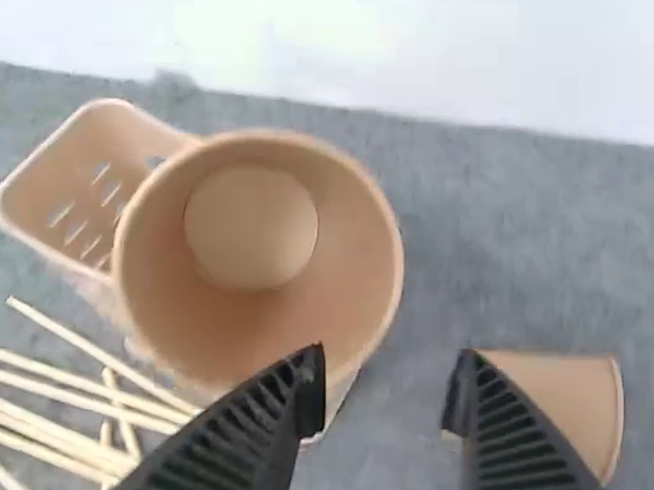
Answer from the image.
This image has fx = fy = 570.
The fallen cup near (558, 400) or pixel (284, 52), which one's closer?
the fallen cup near (558, 400)
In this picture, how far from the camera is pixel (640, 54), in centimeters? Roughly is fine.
39 centimeters
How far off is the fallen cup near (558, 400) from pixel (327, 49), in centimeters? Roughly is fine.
30 centimeters
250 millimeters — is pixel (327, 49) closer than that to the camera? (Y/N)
N
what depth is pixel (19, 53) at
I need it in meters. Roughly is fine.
0.49 meters
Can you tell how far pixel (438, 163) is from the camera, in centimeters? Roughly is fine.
44 centimeters
